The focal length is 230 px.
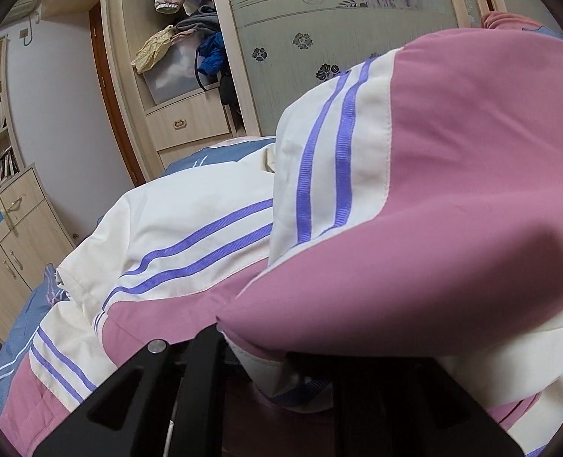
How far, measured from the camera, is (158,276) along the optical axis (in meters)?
0.148

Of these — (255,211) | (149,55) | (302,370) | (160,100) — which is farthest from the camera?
(160,100)

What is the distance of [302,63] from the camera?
589 millimetres

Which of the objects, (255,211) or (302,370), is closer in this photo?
(302,370)

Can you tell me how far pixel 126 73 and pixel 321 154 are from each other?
1.197 m

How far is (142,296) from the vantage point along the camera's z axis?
0.456 feet

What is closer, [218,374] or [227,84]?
[218,374]

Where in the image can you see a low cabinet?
(13,235)

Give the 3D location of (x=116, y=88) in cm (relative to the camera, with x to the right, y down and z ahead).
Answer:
(-76.7, -64.7, 71.6)

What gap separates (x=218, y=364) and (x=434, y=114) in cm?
12.9

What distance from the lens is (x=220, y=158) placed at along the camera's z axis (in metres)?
0.503

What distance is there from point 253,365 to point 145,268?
13.5cm

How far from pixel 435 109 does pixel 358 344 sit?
98mm

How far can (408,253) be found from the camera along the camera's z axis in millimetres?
52

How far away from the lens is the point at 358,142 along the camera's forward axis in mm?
88

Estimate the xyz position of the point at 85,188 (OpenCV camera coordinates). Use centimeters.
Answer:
(-160.9, -32.4, 136.4)

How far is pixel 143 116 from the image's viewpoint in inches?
34.74

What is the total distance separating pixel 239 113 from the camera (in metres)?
0.811
